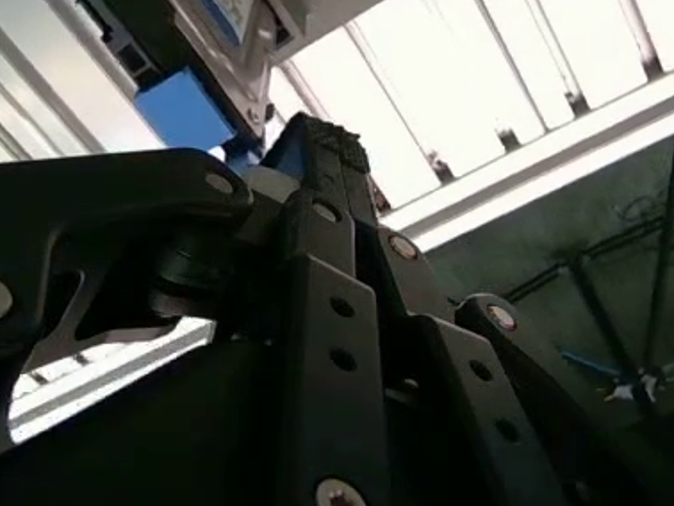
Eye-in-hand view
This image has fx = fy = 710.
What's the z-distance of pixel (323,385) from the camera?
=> 79mm
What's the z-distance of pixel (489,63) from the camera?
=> 370mm
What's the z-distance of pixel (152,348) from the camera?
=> 479mm
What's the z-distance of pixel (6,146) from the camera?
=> 390mm
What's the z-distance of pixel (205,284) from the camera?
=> 109mm
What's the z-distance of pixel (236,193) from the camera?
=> 111mm
